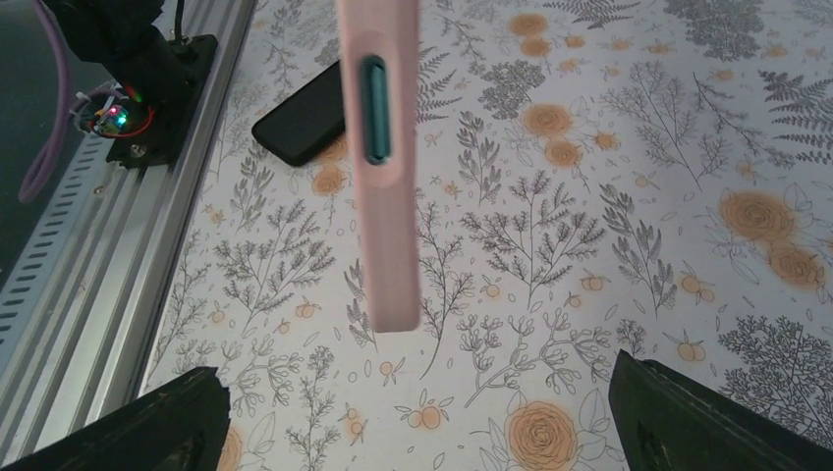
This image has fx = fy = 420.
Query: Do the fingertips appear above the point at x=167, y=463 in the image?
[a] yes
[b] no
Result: [a]
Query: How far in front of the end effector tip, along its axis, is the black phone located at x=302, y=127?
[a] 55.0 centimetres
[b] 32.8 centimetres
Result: [b]
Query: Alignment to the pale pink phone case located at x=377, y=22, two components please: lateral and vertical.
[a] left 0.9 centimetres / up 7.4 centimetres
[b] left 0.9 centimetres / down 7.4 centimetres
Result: [a]
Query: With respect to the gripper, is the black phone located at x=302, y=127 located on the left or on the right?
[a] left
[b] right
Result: [a]
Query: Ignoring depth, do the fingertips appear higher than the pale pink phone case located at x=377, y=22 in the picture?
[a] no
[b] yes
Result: [a]
